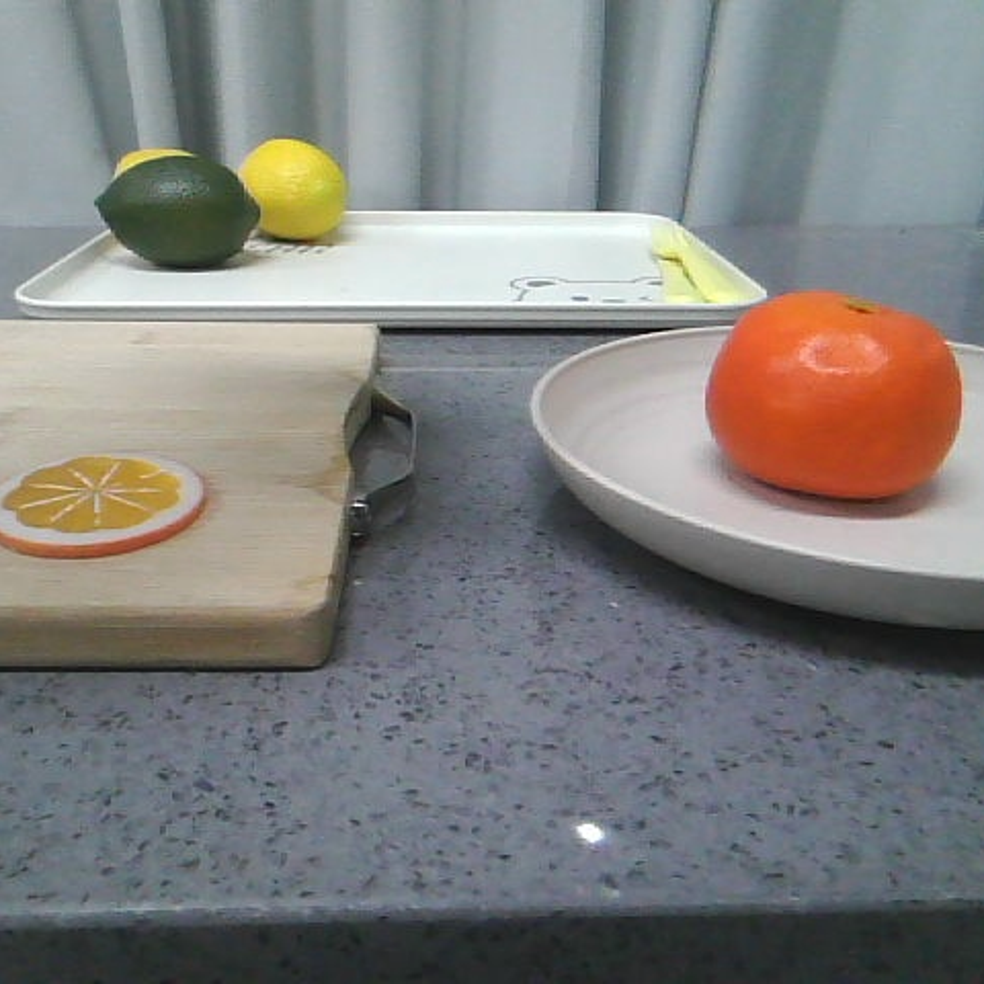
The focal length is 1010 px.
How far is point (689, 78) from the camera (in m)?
0.722
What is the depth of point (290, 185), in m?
0.645
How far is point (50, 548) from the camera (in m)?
0.248
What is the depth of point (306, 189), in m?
0.644
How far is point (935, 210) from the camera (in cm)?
77.3
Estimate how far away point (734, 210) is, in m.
0.765
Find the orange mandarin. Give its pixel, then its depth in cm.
(818, 392), 28.0 cm
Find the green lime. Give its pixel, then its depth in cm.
(175, 212), 57.3 cm
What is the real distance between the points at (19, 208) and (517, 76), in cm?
37.9
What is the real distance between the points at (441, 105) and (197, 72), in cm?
20.0
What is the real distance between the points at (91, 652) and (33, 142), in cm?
60.7
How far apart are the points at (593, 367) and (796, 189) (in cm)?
54.1
